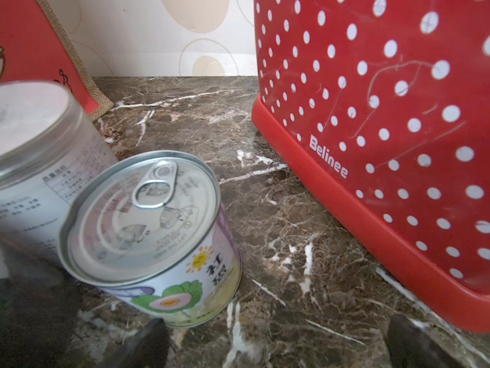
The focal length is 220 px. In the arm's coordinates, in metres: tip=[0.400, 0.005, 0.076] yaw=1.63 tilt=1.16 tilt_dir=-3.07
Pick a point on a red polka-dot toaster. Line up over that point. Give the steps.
Red polka-dot toaster: pixel (426, 109)
Spot straight below the gripper: (279, 353)
Offset right in the image ≈ 0.065 m
Offset up in the image ≈ 0.069 m
Image right, in the arm's axes = (cos(yaw), sin(yaw)) = (cos(1.63), sin(1.63)) = (-0.059, 0.998)
Image up, in the arm's axes = (-sin(yaw), cos(yaw)) = (-0.998, -0.059)
Move = offset right × image right + offset up × image up = 0.065 × (-0.059, 0.998) + 0.069 × (-0.998, -0.059) = (-0.073, 0.061) m
Goal = tip + move = (0.400, 0.005) + (-0.073, 0.061) = (0.327, 0.066) m
Distance to move = √((-0.073)² + 0.061²) = 0.095 m
Lined up before the move (within 0.02 m)? 0.095 ≥ 0.02, so no
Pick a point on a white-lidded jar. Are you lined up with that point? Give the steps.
White-lidded jar: pixel (34, 149)
Spot straight below the gripper: (279, 353)
Offset right in the image ≈ -0.126 m
Offset up in the image ≈ 0.069 m
Image right, in the arm's axes = (cos(yaw), sin(yaw)) = (cos(1.63), sin(1.63)) = (-0.059, 0.998)
Image up, in the arm's axes = (-sin(yaw), cos(yaw)) = (-0.998, -0.059)
Move = offset right × image right + offset up × image up = -0.126 × (-0.059, 0.998) + 0.069 × (-0.998, -0.059) = (-0.061, -0.130) m
Goal = tip + move = (0.400, 0.005) + (-0.061, -0.130) = (0.339, -0.125) m
Distance to move = √((-0.061)² + (-0.130)²) = 0.144 m
Lined up (within 0.02 m)? 0.144 ≥ 0.02, so no
